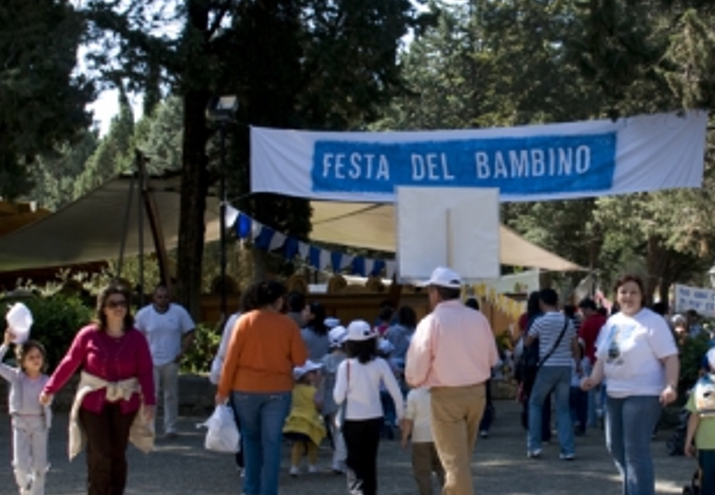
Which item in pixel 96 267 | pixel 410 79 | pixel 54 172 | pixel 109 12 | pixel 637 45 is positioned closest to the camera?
pixel 637 45

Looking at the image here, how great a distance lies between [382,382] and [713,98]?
18.6ft

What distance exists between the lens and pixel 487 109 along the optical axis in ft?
152

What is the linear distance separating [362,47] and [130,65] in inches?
157

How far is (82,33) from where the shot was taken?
18.6 metres

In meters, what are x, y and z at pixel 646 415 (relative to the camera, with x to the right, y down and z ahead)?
(2.01, 1.17, 7.79)

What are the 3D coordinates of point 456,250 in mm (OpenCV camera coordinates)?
(876, 30, 10011)

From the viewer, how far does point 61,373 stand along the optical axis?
8.27m

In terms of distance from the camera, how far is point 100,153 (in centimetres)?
8305

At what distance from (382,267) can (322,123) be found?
3.18 m

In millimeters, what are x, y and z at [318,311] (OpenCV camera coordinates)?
(-370, 622, 11310)

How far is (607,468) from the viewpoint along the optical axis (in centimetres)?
1084

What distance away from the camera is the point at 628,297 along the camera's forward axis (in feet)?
26.5

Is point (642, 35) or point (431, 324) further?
point (642, 35)

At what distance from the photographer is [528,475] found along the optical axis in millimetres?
10543

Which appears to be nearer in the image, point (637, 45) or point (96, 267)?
point (637, 45)

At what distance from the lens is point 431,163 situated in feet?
44.8

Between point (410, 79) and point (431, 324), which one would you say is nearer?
point (431, 324)

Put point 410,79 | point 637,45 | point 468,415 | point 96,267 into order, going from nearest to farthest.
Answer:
1. point 468,415
2. point 637,45
3. point 96,267
4. point 410,79

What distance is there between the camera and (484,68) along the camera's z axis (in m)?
47.0

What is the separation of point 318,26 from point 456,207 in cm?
1115

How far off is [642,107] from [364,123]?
10250 mm

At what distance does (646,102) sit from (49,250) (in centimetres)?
1309
